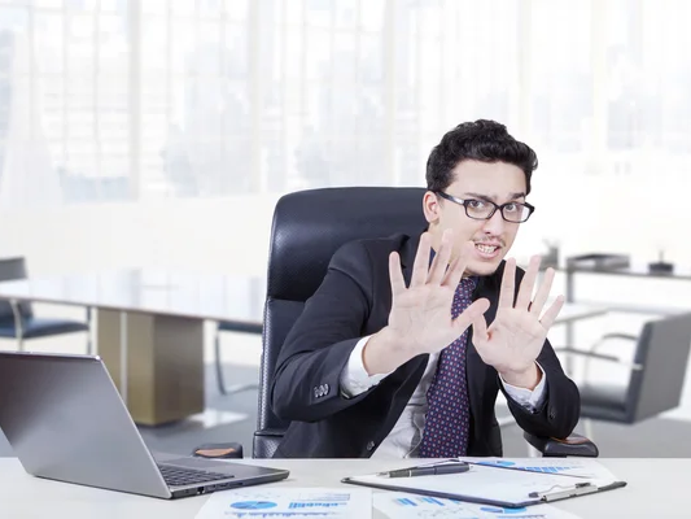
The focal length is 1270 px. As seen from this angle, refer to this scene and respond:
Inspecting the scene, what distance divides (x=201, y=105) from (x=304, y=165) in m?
1.10

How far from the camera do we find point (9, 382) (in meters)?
2.06

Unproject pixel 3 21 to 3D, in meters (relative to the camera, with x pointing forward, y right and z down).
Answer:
(7.85, -2.12, -1.48)

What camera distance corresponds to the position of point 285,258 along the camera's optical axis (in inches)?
117

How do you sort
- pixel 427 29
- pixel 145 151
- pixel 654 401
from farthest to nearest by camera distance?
pixel 427 29, pixel 145 151, pixel 654 401

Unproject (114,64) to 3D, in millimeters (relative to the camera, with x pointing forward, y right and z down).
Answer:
(8495, -1548, -1309)

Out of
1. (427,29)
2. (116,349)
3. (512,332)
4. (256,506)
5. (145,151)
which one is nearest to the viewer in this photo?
(256,506)

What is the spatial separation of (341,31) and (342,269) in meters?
7.77

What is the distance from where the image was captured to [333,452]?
2642 mm

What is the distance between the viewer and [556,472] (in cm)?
215

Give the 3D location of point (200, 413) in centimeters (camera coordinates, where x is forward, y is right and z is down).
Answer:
(658, -75, 80)

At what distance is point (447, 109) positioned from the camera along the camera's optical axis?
11.3 m

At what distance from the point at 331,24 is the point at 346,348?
8.08 m

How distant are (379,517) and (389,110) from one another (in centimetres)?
898

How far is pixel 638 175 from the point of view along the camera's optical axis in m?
11.8

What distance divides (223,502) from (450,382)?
85 cm

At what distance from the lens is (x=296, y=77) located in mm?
9888

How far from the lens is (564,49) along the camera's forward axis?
12120 millimetres

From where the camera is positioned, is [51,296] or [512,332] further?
[51,296]

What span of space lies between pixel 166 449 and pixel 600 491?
158 inches

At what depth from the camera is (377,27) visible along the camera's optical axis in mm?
10612

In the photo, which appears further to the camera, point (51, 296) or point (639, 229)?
point (639, 229)

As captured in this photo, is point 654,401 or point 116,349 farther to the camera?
point 116,349
